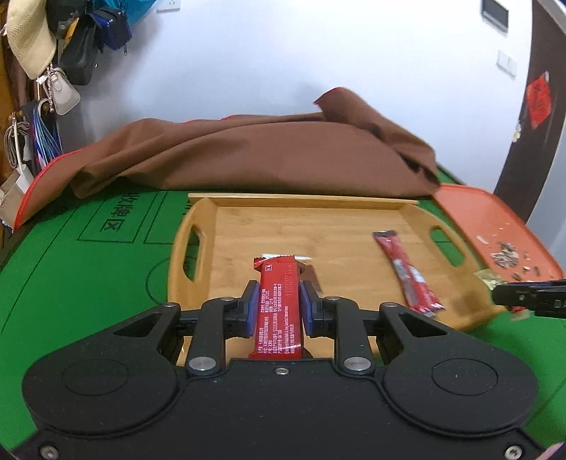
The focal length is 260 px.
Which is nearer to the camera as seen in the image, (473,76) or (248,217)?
(248,217)

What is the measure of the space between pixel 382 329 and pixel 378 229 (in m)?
0.304

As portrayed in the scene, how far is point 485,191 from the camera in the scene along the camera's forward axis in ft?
1.839

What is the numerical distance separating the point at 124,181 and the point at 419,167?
0.625 meters

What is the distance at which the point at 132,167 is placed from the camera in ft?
1.220

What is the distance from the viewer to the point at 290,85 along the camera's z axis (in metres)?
0.837

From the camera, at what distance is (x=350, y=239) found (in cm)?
34.5

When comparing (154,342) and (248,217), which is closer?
(154,342)

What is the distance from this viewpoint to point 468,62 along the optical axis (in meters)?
0.777

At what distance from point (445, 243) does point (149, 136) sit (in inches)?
21.23

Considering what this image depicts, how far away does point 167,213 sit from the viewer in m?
0.370

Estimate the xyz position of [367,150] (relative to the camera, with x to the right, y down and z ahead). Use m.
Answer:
(0.180, -0.153, 0.524)

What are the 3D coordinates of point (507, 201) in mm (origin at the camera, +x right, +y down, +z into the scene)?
(1298, -126, 1100)

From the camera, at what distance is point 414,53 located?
775 millimetres

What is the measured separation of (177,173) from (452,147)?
3.872 feet

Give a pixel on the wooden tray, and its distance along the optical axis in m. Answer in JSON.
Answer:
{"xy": [353, 219], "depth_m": 0.383}

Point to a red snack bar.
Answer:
(279, 304)

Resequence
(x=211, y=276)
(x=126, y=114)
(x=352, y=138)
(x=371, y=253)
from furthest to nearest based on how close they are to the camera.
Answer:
1. (x=126, y=114)
2. (x=352, y=138)
3. (x=371, y=253)
4. (x=211, y=276)

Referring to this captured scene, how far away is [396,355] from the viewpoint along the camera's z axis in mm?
68
